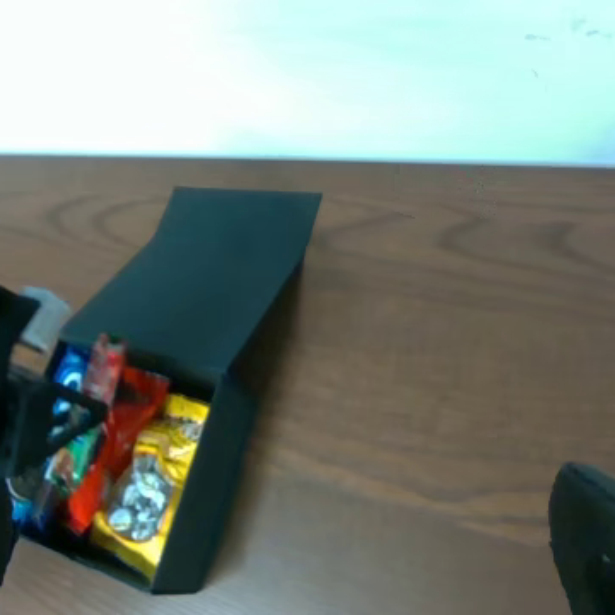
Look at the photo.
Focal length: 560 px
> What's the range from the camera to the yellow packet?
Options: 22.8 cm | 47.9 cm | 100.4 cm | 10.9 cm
47.9 cm
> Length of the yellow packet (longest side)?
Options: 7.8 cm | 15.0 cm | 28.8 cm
15.0 cm
